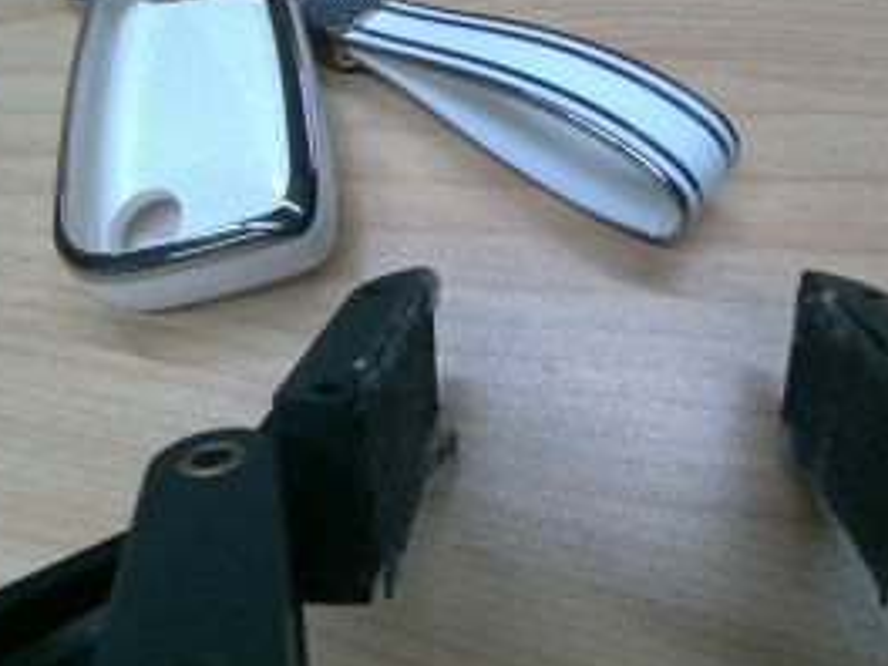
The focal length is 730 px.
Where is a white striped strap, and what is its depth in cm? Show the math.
Location: (549, 85)
Opposite edges: (477, 146), (544, 29)
Size in the image = sqrt((544 - 477)**2 + (146 - 29)**2) = 135 px
Physical size ~ 2.4 cm
Distance = focal length * physical size / size in the image = 730 * 2.4 / 135 = 13.0 cm
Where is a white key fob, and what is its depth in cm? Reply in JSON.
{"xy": [193, 116], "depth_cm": 11.9}
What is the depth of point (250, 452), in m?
0.064
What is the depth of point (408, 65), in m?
0.134
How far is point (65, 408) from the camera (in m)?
0.109
